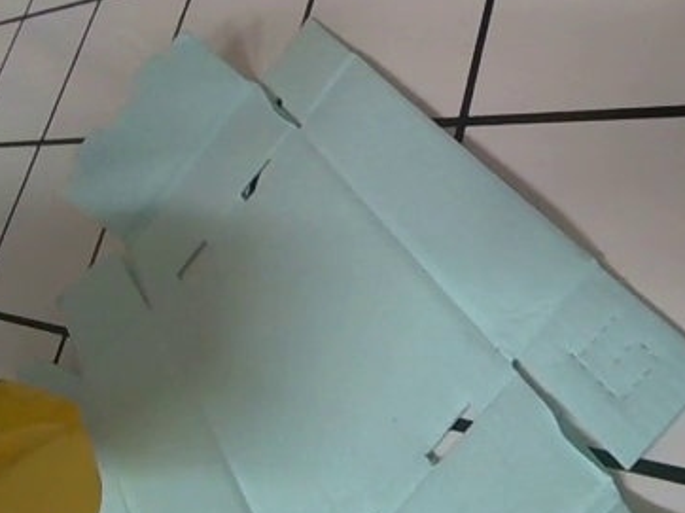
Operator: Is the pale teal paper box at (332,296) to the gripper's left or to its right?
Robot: In the photo, the pale teal paper box at (332,296) is found to the left of the gripper.
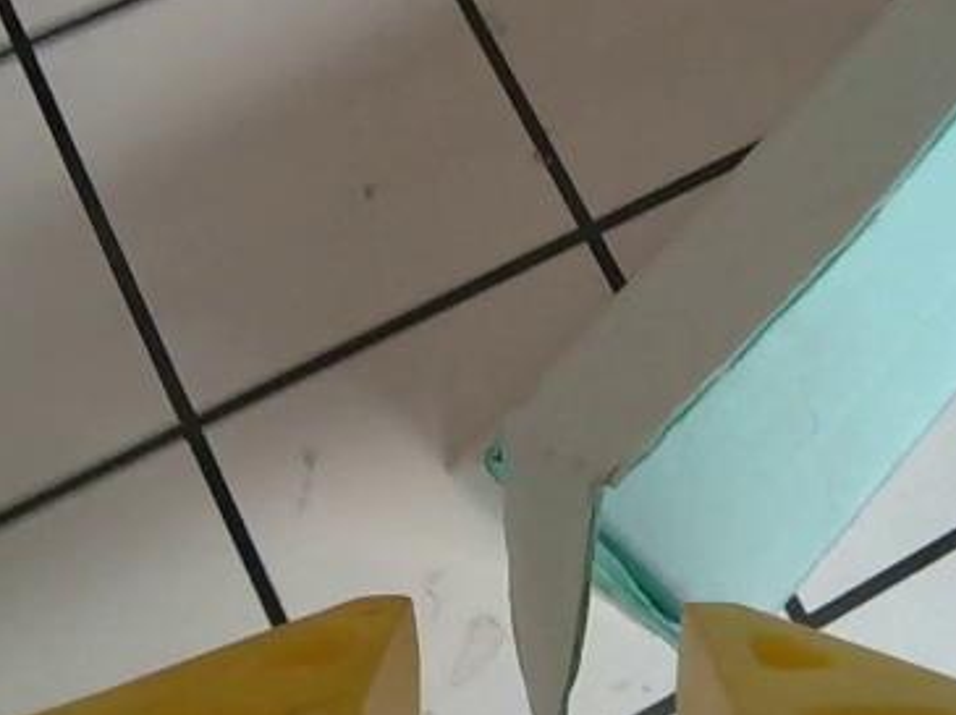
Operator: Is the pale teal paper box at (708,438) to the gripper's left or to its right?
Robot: In the photo, the pale teal paper box at (708,438) is found to the right of the gripper.
